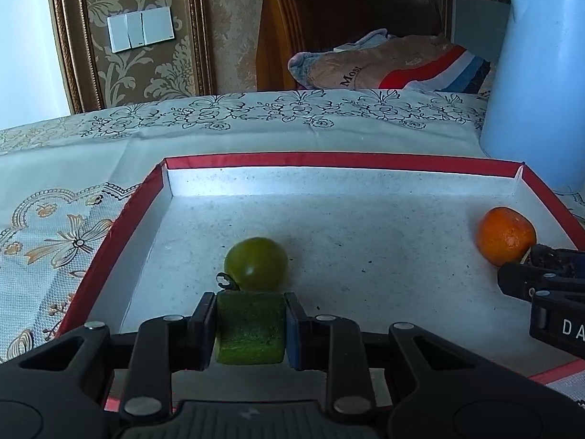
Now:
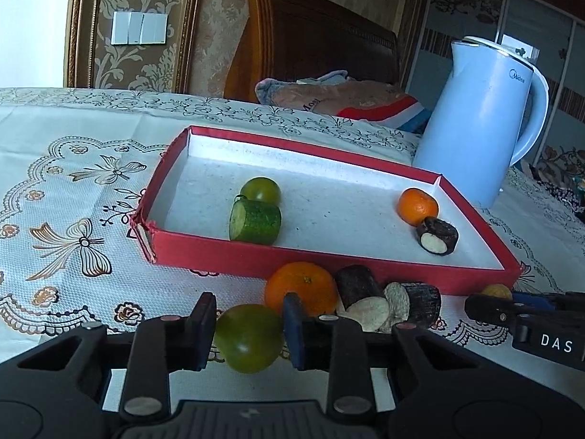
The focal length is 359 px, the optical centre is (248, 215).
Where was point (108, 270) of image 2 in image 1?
hidden
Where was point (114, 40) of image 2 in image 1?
[115, 47]
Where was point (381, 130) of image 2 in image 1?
[435, 97]
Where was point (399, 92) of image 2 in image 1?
[446, 43]
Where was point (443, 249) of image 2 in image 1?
hidden
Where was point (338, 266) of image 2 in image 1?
hidden
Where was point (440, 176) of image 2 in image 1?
[521, 165]
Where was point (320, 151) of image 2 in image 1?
[352, 159]
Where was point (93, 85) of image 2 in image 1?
[102, 101]
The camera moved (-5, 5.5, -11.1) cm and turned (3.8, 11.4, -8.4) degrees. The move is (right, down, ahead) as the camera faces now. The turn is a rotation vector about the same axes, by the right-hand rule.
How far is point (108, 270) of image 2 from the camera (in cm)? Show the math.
In image 1: hidden, so can't triangulate
Depth ≈ 22.0 cm
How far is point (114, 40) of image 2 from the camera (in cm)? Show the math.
In image 1: (115, 47)
Lens distortion: too large to triangulate
Depth ≈ 79.8 cm
